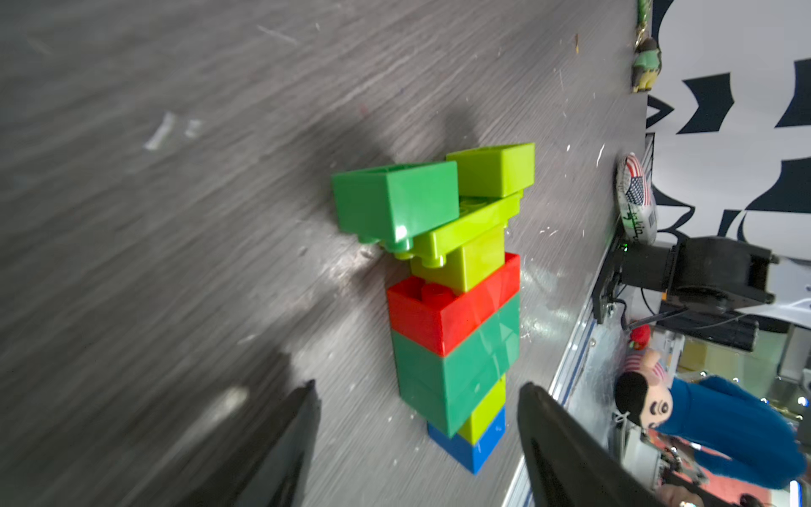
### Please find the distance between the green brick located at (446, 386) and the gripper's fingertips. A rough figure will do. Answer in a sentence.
The green brick located at (446, 386) is located 22 millimeters from the end effector's fingertips.

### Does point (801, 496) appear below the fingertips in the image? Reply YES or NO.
YES.

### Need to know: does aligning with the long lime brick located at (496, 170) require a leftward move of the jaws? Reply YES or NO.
NO

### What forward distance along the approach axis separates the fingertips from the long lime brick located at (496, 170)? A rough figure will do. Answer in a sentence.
Along the tool axis, the long lime brick located at (496, 170) sits beyond the tool tip by 53 millimeters.

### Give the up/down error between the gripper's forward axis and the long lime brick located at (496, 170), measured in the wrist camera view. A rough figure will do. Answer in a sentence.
In the gripper frame, the vertical correction needed to align with the long lime brick located at (496, 170) is 61 millimeters up.

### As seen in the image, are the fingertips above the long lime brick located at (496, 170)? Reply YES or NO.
NO.

